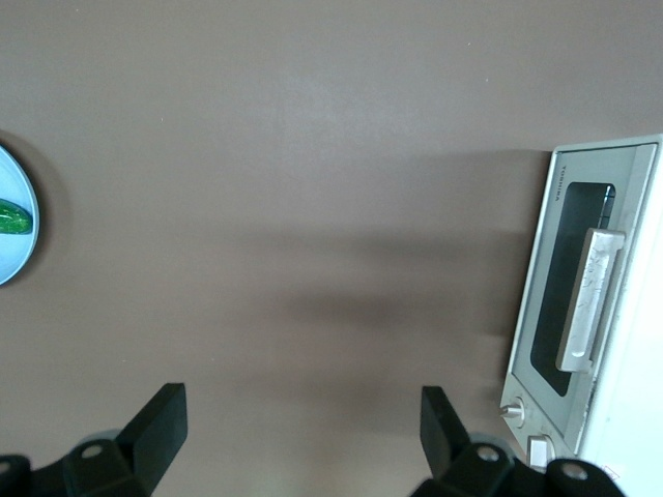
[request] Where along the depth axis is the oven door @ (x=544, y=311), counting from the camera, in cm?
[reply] The estimated depth of the oven door @ (x=544, y=311) from the camera is 46.6 centimetres.
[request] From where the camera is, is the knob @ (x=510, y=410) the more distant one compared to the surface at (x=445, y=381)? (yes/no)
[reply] No
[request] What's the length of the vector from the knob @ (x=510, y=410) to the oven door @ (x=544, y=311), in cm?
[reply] The real-world distance between the knob @ (x=510, y=410) and the oven door @ (x=544, y=311) is approximately 13.3 centimetres.
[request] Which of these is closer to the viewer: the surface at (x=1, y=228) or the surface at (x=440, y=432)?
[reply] Between the surface at (x=1, y=228) and the surface at (x=440, y=432), the one that comes first in depth is the surface at (x=440, y=432).
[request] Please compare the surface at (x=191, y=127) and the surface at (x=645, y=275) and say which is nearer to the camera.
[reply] Comparing the surface at (x=191, y=127) and the surface at (x=645, y=275), the smaller distance from the camera belongs to the surface at (x=645, y=275).
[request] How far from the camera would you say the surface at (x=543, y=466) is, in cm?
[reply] The depth of the surface at (x=543, y=466) is 41.4 centimetres.
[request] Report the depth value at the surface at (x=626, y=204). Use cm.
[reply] The camera sees the surface at (x=626, y=204) at a depth of 34.2 centimetres.
